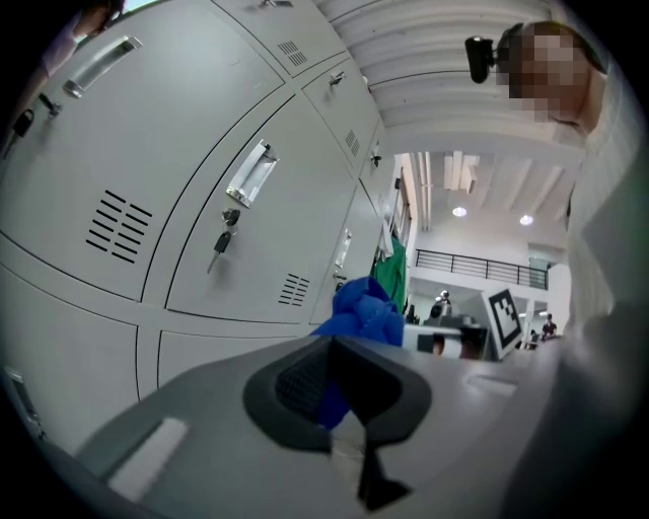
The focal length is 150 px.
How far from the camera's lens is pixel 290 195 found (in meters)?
0.260

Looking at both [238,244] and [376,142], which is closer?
[238,244]

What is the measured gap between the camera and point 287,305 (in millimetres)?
294

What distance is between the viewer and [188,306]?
0.153 m

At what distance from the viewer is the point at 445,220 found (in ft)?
16.591

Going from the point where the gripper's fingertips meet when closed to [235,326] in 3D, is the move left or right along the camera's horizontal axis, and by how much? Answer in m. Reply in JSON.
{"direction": "left", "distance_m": 0.151}

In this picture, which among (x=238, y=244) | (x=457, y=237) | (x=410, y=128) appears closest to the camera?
(x=238, y=244)

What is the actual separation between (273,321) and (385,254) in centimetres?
121.4

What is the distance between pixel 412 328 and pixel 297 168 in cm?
30.0

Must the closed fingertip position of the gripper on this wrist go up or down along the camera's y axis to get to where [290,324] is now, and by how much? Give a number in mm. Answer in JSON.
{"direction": "down", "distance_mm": 87}

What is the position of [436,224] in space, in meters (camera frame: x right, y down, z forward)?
(4.441, -1.399, 5.295)

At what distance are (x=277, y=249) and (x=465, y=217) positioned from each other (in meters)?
7.040

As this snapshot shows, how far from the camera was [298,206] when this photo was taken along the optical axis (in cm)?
27.9

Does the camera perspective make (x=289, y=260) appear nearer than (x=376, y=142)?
Yes

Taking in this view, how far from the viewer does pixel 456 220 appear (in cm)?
473.4

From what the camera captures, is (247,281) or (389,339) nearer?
(389,339)

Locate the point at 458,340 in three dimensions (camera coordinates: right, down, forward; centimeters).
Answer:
(11.6, 7.1, 9.9)

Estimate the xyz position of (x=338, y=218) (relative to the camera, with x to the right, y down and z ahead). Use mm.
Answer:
(32, -106, 387)

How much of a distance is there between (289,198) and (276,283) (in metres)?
0.155

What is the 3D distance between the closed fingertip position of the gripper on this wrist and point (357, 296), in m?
0.033

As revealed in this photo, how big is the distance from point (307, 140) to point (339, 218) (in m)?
0.198

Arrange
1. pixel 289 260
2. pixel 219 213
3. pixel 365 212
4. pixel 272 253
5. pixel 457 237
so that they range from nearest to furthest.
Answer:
pixel 219 213
pixel 272 253
pixel 289 260
pixel 365 212
pixel 457 237

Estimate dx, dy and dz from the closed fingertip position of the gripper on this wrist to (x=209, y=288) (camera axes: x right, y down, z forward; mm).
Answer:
(-165, -14, 65)

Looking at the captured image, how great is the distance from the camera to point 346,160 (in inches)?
14.83

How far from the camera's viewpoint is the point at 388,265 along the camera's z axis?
1299 mm

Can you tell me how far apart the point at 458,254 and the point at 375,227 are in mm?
6261

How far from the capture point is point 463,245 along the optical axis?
179.65 inches
